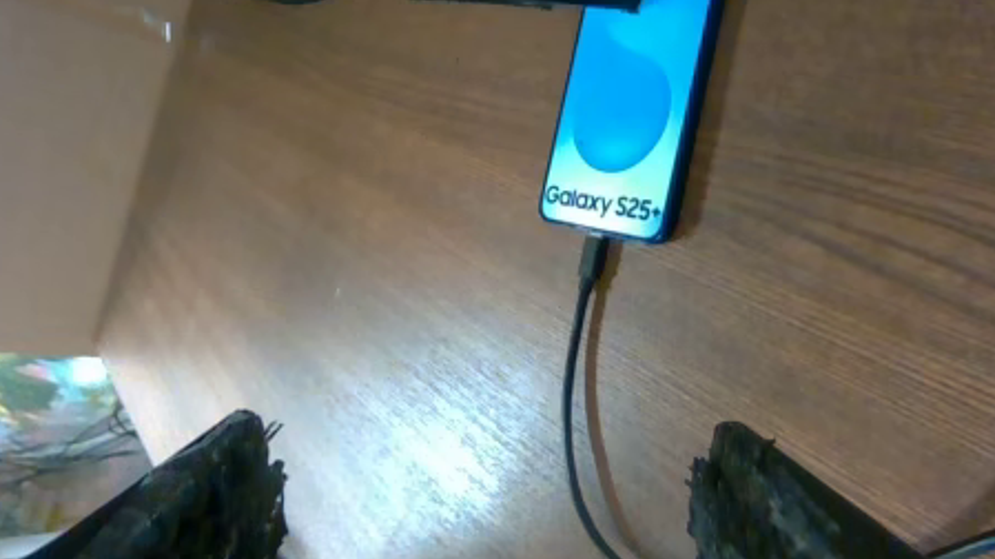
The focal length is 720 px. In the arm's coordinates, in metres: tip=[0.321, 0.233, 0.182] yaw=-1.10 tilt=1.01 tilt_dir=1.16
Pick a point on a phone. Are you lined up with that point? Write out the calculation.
Phone: at (643, 72)
Going straight down, the gripper lands at: (929, 424)
Error right in the image: about -0.091 m
Error up in the image: about 0.147 m
Image right, in the arm's axes = (cos(yaw), sin(yaw)) = (cos(-1.10), sin(-1.10)) = (0.454, -0.891)
Image up, in the arm's axes = (-sin(yaw), cos(yaw)) = (0.891, 0.454)
Move = error right * image right + error up * image up = -0.091 * (0.454, -0.891) + 0.147 * (0.891, 0.454) = (0.090, 0.148) m
Goal = tip + move = (0.321, 0.233) + (0.090, 0.148) = (0.411, 0.381) m
Length of the move = sqrt(0.090^2 + 0.148^2) = 0.173 m
Lined up (within 0.02 m)? 0.173 >= 0.02, so no
